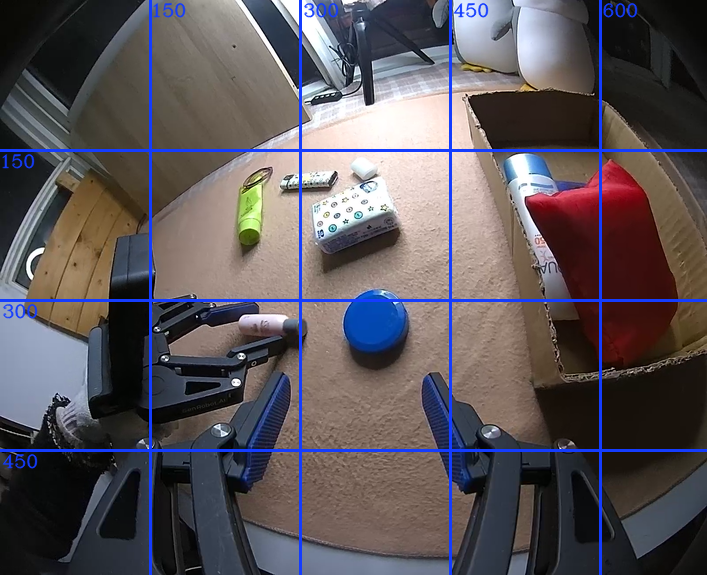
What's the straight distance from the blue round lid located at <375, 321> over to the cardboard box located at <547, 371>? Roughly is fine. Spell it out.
Twelve centimetres.
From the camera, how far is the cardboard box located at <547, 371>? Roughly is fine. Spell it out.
Twelve centimetres.
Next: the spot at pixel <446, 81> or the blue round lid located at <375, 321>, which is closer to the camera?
The blue round lid located at <375, 321>.
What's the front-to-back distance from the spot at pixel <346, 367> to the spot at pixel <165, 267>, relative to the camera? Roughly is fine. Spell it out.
Twenty centimetres.
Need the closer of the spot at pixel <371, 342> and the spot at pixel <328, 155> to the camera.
The spot at pixel <371, 342>.
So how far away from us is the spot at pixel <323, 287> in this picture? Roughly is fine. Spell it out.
Twenty-five centimetres.
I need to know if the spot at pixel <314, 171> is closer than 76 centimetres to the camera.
Yes.
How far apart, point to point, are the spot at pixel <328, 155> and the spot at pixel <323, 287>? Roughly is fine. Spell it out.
Twenty centimetres.
